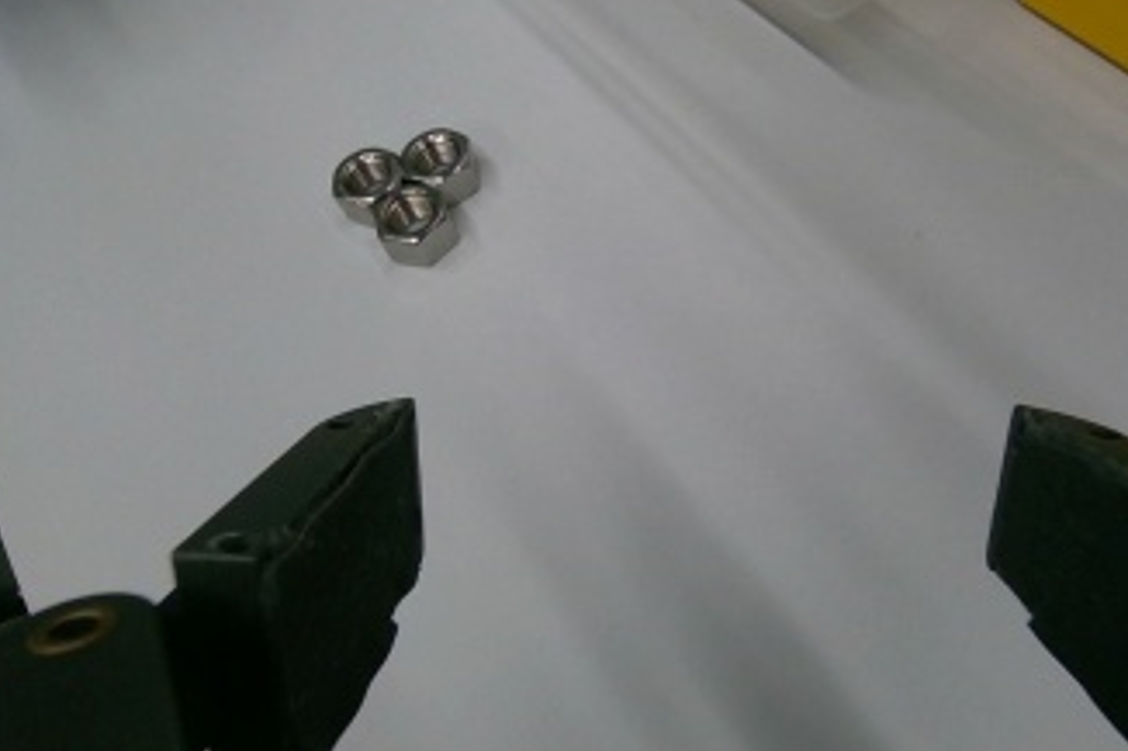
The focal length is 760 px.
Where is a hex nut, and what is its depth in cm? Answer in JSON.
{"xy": [371, 171], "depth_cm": 23.5}
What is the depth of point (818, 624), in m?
0.17
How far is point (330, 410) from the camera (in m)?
0.21
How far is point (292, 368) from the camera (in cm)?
21.6
